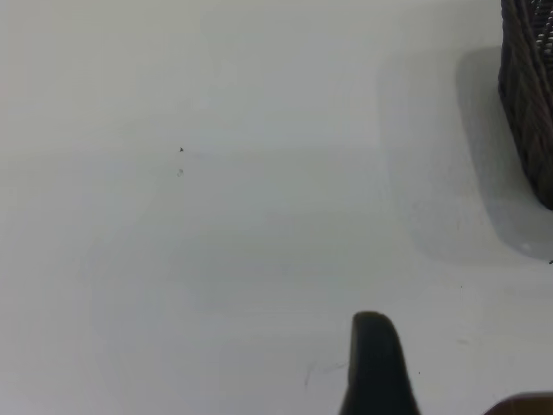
(1) What's nearer the camera in this picture, the table seen at (181,150) or point (532,70)?
Solution: Point (532,70)
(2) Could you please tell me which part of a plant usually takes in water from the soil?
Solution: The roots usually take in water from the soil.
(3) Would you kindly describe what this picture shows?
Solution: A mostly empty pale surface is seen from above, with part of a dark woven basket at the upper right, a dark finger-like shape at the bottom, and a bit of something brown in the lower right corner.
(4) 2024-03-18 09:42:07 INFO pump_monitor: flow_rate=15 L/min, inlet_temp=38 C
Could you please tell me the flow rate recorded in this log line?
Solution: The recorded flow rate is 15 L/min.
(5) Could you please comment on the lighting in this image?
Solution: Fairly even, with soft shadows
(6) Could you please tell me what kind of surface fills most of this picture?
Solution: A plain, pale, smooth surface
(7) Checking: how far is the basket seen at (544,99) from my camera right now? Roughly is fine.
Solution: 16 in
(8) What's the distance between point (88,236) and point (532,70)? Roughly is fine.
Solution: 13 in
(9) What distance is point (88,236) from the camera at? Roughly is fine.
Solution: 19 in
